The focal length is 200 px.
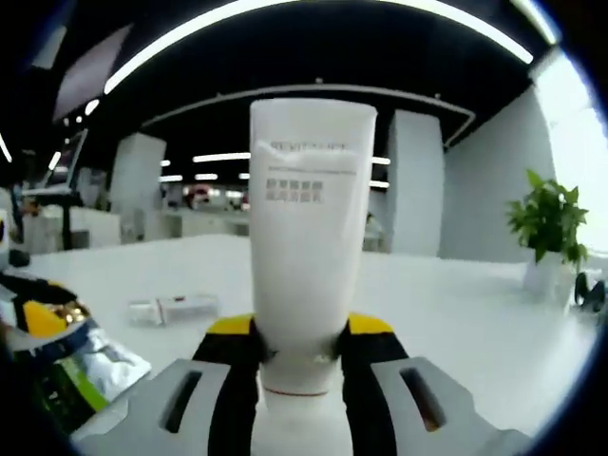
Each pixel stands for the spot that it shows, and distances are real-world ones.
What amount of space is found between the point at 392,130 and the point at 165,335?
3254 millimetres

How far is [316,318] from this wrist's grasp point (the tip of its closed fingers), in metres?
0.053

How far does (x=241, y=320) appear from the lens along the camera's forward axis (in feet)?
0.301

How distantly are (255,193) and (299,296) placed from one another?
4.4cm

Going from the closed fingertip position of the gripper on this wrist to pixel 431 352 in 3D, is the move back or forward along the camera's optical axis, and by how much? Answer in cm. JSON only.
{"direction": "forward", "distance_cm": 4.2}

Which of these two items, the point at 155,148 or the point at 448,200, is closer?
the point at 448,200

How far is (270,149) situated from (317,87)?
2792 millimetres

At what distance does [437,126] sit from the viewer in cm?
215.9

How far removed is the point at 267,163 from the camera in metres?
0.074

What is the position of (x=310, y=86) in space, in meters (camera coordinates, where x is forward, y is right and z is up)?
(2.221, 0.108, 1.860)

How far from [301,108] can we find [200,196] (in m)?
5.203

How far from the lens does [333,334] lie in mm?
82

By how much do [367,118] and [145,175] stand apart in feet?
16.027

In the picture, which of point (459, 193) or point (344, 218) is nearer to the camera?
point (344, 218)

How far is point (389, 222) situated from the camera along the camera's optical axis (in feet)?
8.414

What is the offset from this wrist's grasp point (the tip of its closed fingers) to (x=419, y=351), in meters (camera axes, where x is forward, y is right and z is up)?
(0.049, 0.128, -0.094)

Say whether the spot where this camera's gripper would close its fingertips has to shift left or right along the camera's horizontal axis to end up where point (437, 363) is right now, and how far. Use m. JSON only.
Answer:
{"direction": "right", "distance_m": 0.139}

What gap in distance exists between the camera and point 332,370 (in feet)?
0.291

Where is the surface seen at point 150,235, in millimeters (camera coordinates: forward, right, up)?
(2833, -2666, -145)

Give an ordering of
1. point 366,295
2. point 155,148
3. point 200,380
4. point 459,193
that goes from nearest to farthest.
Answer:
point 200,380, point 366,295, point 459,193, point 155,148

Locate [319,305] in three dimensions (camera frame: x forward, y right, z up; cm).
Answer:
(7.7, 0.7, -3.2)

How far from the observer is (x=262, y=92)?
7.812 ft

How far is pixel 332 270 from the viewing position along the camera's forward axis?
0.252ft

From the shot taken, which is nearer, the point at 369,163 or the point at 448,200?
the point at 369,163

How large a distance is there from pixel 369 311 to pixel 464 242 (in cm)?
324.0

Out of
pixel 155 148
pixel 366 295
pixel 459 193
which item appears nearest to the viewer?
pixel 366 295

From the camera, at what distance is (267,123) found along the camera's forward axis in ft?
0.241
